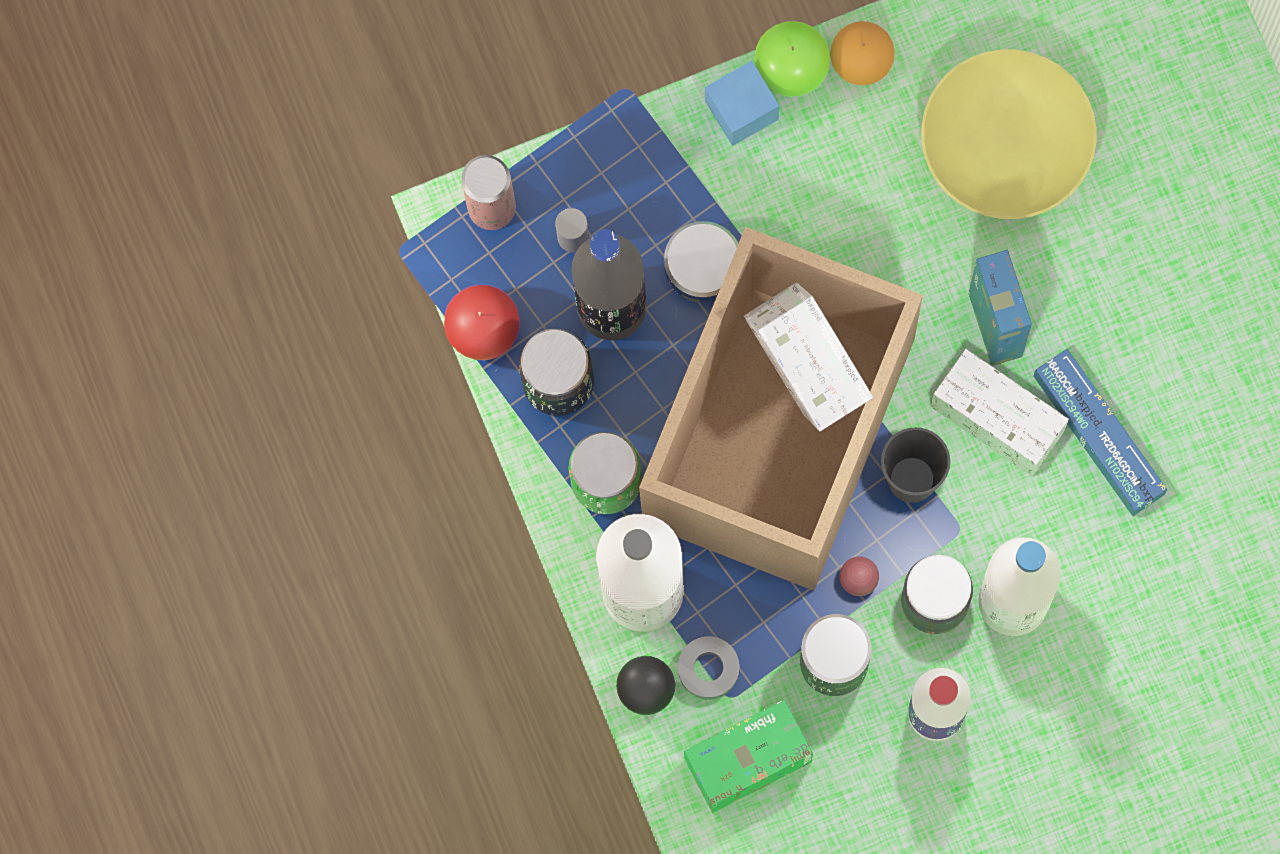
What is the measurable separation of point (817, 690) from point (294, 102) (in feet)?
4.719

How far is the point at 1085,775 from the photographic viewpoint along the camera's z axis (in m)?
5.033

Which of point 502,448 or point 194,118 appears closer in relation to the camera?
point 502,448

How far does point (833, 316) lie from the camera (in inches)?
201.18

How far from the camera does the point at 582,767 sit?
5.942 meters

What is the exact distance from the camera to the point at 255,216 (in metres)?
6.088

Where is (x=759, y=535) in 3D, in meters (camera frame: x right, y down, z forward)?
(0.124, 0.113, 4.870)

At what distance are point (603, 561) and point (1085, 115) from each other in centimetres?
77.2

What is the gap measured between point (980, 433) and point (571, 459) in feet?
1.463

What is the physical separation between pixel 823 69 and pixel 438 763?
124.2 cm

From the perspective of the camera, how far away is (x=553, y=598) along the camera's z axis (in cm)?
598.4

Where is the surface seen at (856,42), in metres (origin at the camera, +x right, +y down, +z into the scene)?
(0.237, -0.421, 5.127)

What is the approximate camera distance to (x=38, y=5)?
6.148 metres

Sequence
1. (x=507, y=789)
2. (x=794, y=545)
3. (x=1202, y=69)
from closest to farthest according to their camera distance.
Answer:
(x=794, y=545), (x=1202, y=69), (x=507, y=789)

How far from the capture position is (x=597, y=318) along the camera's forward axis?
5.033 m

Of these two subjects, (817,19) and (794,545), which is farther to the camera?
(817,19)

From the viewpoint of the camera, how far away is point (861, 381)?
4.884 m
